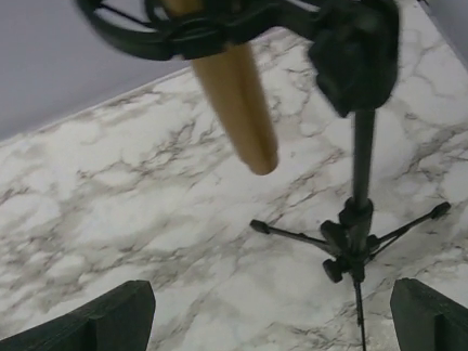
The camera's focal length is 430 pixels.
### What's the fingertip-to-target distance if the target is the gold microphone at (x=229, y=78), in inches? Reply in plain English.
The gold microphone at (x=229, y=78) sits 4.7 inches from the gripper's fingertips.

